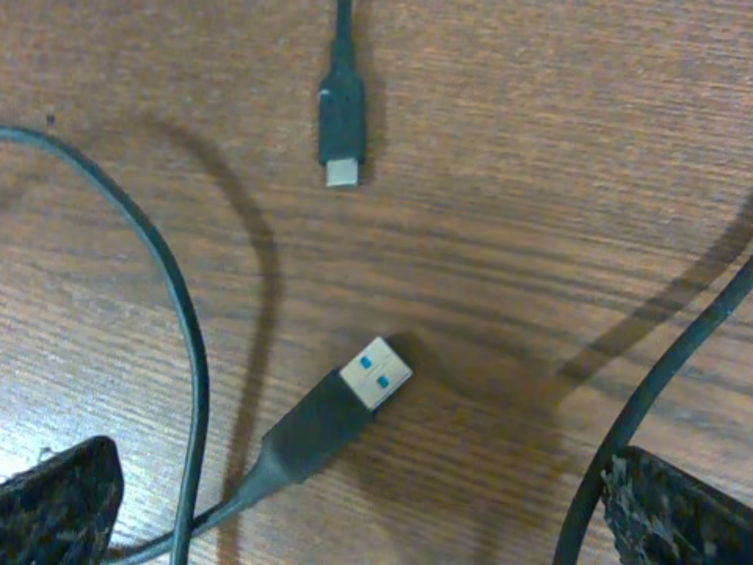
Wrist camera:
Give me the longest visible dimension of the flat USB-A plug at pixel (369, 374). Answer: Approximately 2.4 inches.
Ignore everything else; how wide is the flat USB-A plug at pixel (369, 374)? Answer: About 0.6 inches, judging by the image.
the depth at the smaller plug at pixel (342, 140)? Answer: About 5.5 inches from the camera.
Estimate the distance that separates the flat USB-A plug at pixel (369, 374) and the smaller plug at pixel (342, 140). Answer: About 2.5 inches.
